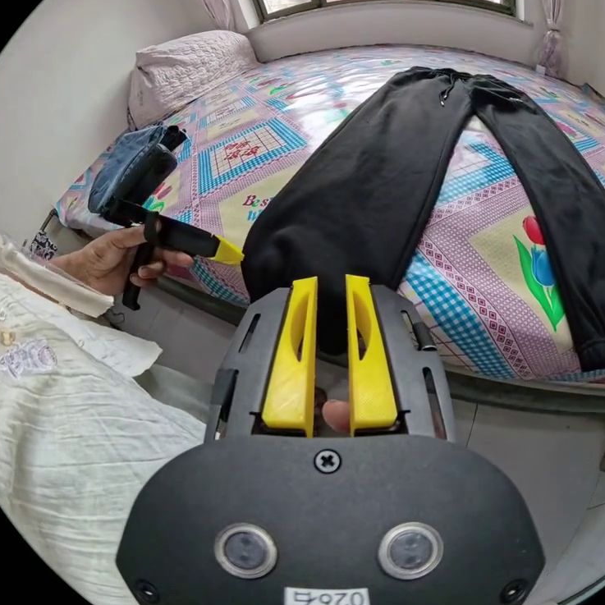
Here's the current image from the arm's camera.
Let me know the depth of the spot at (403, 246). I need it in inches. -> about 9.1 in
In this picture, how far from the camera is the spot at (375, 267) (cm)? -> about 22.7 cm
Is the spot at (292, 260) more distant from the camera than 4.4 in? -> yep
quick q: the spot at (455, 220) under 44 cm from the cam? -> yep
